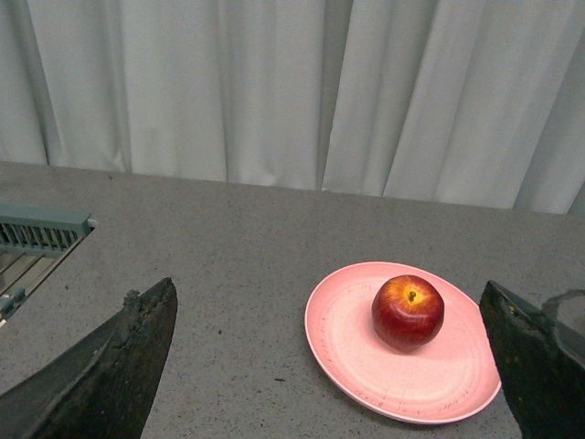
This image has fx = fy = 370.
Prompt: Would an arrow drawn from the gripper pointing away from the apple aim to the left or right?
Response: left

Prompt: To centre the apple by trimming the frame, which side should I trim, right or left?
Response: left

